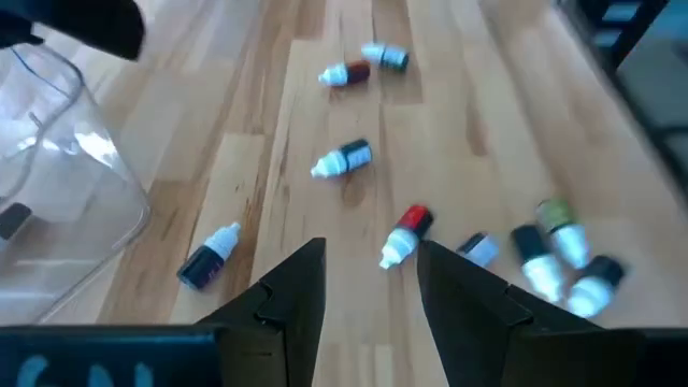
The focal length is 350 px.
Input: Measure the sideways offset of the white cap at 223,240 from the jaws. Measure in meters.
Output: 0.090 m left
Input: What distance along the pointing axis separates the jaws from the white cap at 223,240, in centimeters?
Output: Roughly 10.3 cm
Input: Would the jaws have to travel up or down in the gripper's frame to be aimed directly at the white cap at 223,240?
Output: Down
